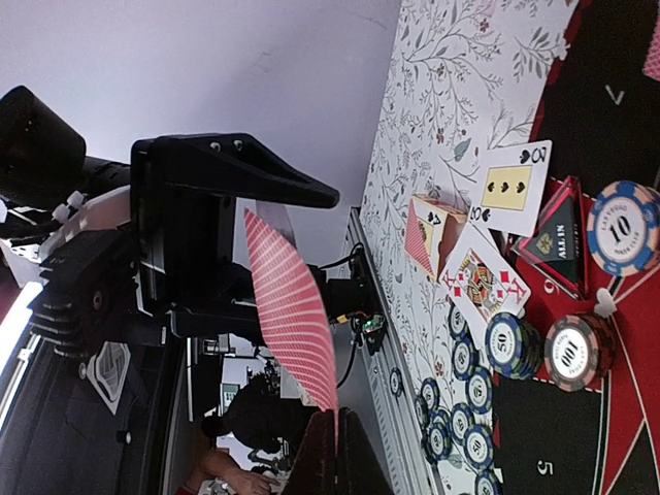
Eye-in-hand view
The point at (276, 434) is how far from the camera? Report lengths in cm.
=> 262.7 cm
Camera distance of the point at (176, 470)? Report lengths in cm.
=> 352.1 cm
I want the depth gap: how far behind the point at (430, 177) is the point at (349, 110)? Report lengths in cm.
=> 24.6 cm
